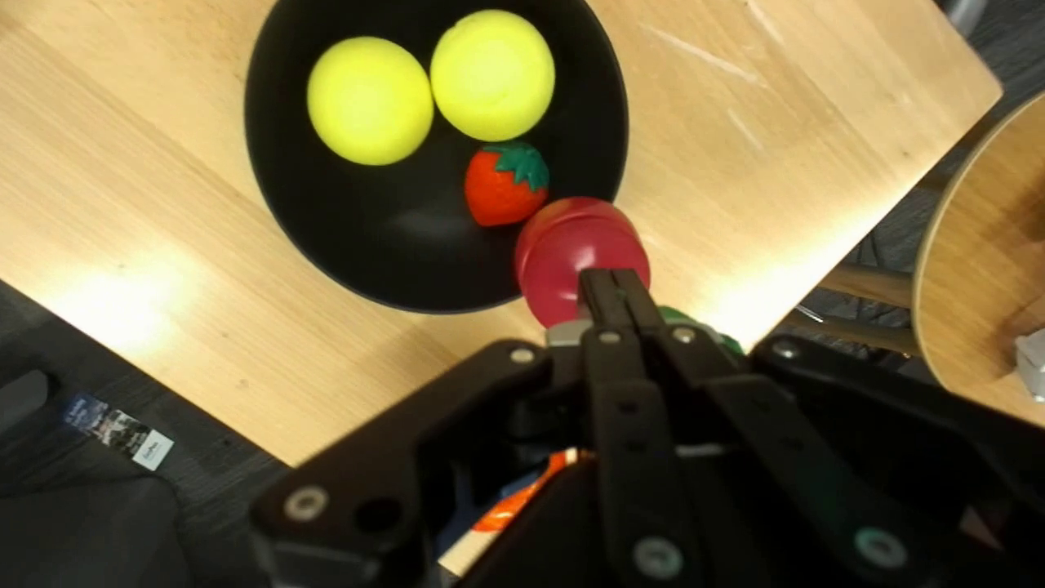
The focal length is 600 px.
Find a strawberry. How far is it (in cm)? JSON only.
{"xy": [504, 188], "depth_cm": 29.7}
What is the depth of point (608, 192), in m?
0.289
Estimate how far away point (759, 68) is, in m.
0.342
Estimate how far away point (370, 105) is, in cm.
25.6
